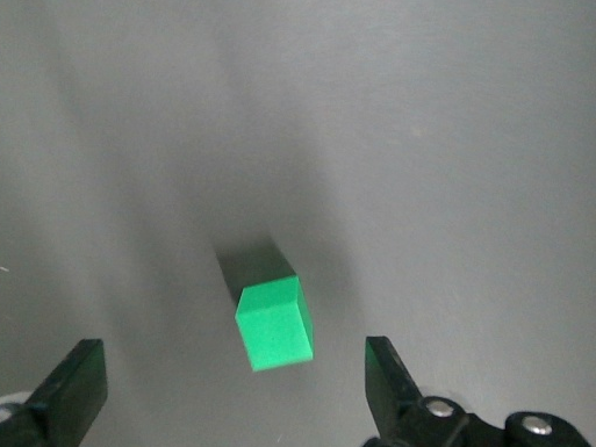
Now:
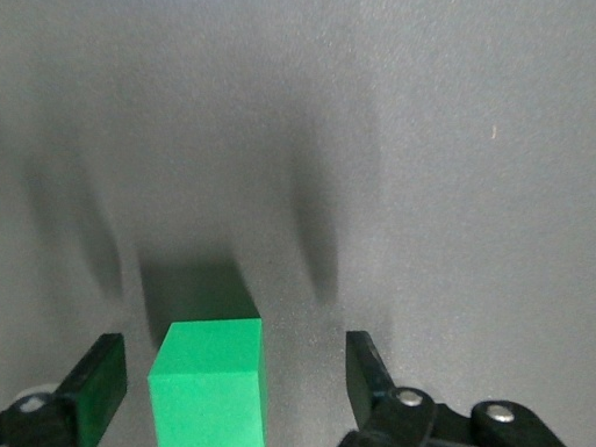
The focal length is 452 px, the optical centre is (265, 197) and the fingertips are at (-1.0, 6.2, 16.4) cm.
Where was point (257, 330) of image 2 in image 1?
[295, 281]
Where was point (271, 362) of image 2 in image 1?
[310, 301]
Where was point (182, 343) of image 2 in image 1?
[251, 296]
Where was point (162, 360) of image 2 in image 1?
[241, 307]
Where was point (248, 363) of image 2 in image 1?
[291, 299]
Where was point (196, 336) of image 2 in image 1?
[259, 291]
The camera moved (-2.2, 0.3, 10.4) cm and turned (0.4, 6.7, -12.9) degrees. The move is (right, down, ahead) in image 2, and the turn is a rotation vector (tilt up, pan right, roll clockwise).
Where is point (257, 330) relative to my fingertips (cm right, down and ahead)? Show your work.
Match in image 1: (295, 281)
Lens distortion: small
With the camera's turn undone = (295, 281) rotated by (-0.4, -6.7, 12.9) degrees = (223, 283)
Shift in y = 283 - 330 = -47 px
Pixels from centre = 283 - 197 = 86 px
Depth = (focal length * move down - pixels from centre * move ahead) / shift = (452 * 0.3 - 86 * 10.4) / (-47) = (135.6 - 894.4) / (-47) = -758.8 / (-47) = 16.1 cm
Right of the camera = (x - centre x) * depth / focal length = (257 - 265) * 16.1 / 452 = -0.3 cm
Down from the camera = (y - centre y) * depth / focal length = (330 - 197) * 16.1 / 452 = 4.7 cm
From the fingertips = (right, down, depth) - fingertips = (-0.3, 4.7, 16.1) - (-1.0, 6.2, 16.4) = (0.7, -1.5, -0.3) cm
Is that point where the fingertips would close? maybe
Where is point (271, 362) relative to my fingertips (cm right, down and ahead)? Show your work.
Match in image 1: (310, 301)
Lens distortion: small
With the camera's turn undone = (310, 301) rotated by (-0.4, -6.7, 12.9) degrees = (233, 306)
Shift in y = 306 - 362 = -56 px
Pixels from centre = 306 - 197 = 109 px
Depth = (focal length * move down - pixels from centre * move ahead) / shift = (452 * 0.3 - 109 * 10.4) / (-56) = (135.6 - 1133.6) / (-56) = -998 / (-56) = 17.8 cm
Right of the camera = (x - centre x) * depth / focal length = (271 - 265) * 17.8 / 452 = 0.2 cm
Down from the camera = (y - centre y) * depth / focal length = (362 - 197) * 17.8 / 452 = 6.5 cm
From the fingertips = (right, down, depth) - fingertips = (0.2, 6.5, 17.8) - (-1.0, 6.2, 16.4) = (1.2, 0.3, 1.4) cm
Is that point where the fingertips would close? maybe
